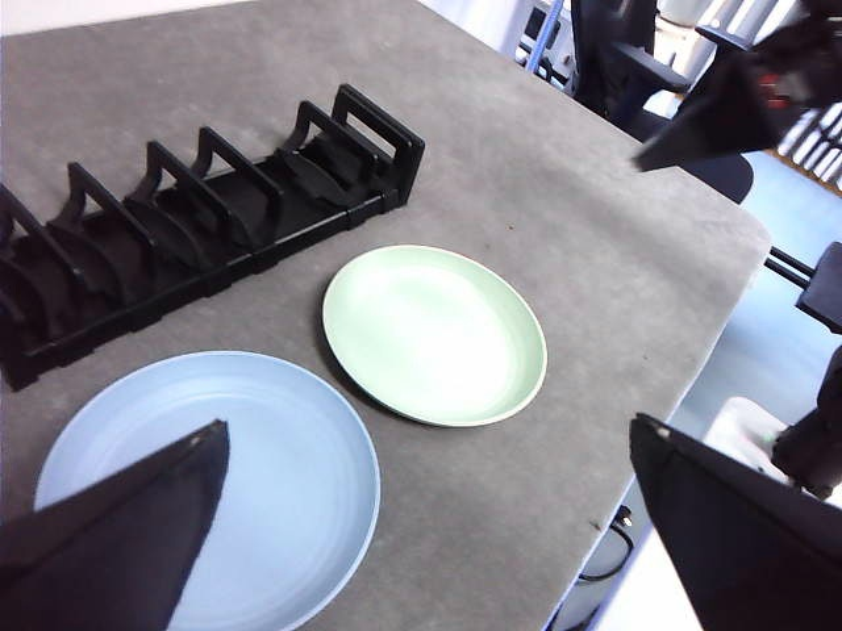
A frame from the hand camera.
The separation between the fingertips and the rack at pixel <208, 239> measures 43.2 centimeters.
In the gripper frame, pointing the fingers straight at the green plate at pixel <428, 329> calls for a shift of 0.3 centimeters left and 12.7 centimeters down.
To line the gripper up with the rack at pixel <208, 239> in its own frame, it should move 19.0 centimeters left and 4.5 centimeters down.
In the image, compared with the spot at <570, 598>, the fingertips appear higher.
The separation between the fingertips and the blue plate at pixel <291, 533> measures 28.7 centimeters.
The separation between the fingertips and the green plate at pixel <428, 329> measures 40.6 centimeters.
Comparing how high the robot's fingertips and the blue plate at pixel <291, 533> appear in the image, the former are higher.
